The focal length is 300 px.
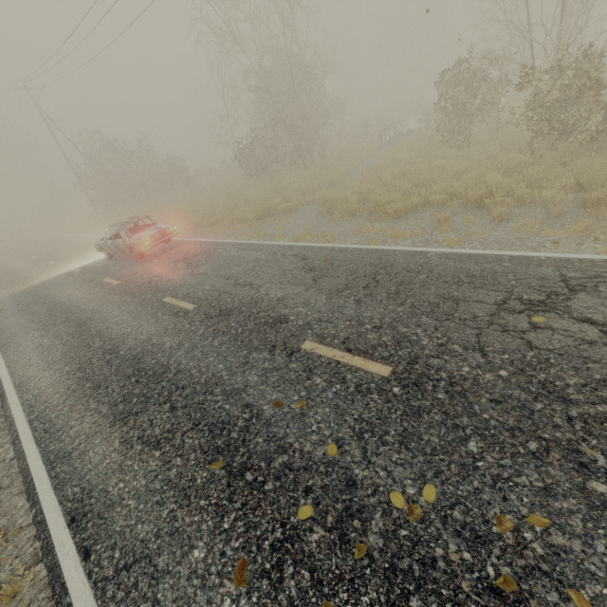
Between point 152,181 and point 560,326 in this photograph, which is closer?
point 560,326

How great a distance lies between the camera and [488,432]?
2979mm

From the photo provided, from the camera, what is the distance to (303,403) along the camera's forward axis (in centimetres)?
390

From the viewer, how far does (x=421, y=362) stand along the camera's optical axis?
3928 mm

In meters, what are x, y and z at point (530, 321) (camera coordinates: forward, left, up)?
(4.02, -3.01, -0.23)

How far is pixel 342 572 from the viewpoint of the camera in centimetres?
245

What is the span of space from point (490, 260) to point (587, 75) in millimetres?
6950

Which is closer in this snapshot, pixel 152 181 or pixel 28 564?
pixel 28 564

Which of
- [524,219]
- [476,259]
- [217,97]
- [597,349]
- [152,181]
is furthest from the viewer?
[217,97]

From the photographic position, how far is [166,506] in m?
3.36

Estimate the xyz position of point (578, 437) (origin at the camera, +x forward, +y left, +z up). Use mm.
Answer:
(2727, -2467, -1206)

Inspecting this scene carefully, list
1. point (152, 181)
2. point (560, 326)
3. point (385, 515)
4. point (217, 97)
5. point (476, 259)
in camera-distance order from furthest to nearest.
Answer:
point (217, 97)
point (152, 181)
point (476, 259)
point (560, 326)
point (385, 515)

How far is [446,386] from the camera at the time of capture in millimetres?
3535

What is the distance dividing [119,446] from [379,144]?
74.5ft

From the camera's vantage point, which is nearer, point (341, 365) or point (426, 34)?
point (341, 365)

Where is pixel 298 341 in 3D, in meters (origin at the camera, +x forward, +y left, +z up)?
(4.99, 0.09, -0.63)

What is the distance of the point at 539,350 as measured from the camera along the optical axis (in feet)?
11.8

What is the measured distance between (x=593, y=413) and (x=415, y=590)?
2.28 meters

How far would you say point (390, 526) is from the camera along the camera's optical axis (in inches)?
102

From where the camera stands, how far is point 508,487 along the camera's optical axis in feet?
8.44

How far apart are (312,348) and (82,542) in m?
3.51

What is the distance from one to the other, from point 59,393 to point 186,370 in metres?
2.87
